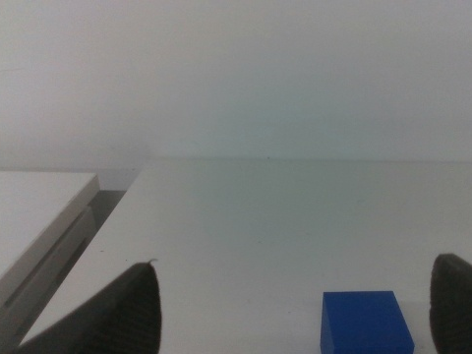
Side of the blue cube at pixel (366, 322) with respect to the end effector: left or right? Right
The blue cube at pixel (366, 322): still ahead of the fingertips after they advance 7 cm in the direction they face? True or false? True
